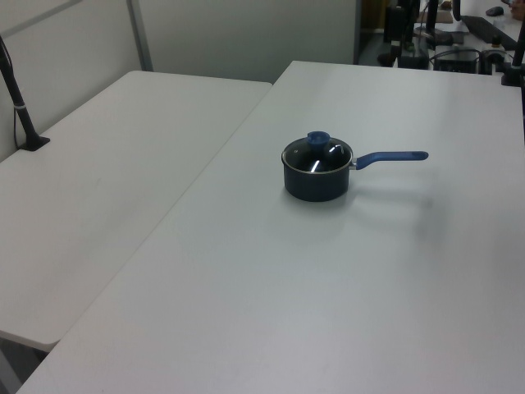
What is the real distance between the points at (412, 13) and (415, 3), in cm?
3.6
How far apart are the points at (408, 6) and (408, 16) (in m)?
0.020
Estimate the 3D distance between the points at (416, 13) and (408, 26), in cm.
6.2
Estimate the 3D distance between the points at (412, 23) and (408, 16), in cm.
8.2
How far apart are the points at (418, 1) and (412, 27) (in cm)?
5.3
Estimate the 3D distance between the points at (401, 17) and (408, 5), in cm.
4.3
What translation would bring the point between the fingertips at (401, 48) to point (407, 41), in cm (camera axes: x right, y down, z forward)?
2.0, -2.4, 2.9
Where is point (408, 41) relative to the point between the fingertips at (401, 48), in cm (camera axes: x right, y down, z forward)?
2.2, -2.4, 2.8
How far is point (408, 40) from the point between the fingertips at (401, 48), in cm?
4.3
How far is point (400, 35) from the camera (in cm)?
96.9
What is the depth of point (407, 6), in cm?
96.7
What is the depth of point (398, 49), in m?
1.003
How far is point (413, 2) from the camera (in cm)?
99.8
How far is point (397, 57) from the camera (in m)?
1.019
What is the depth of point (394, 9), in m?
0.953
